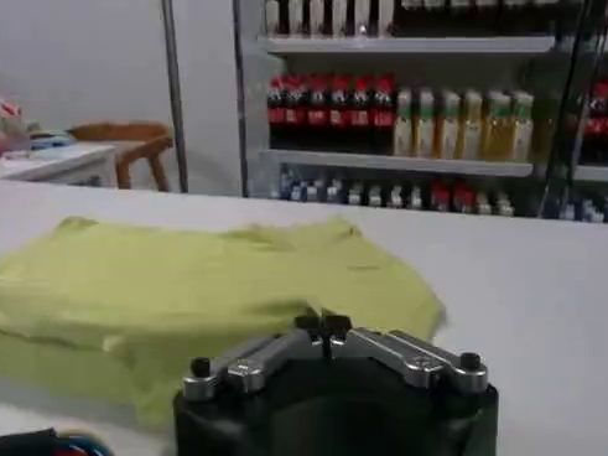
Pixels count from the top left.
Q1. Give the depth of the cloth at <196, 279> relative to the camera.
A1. 450 mm

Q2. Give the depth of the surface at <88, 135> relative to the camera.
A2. 1894 mm

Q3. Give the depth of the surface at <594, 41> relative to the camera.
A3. 1032 mm

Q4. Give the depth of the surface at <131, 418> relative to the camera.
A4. 275 mm

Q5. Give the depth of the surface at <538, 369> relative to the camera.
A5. 315 mm

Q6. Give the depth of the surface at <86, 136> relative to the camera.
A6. 1892 mm

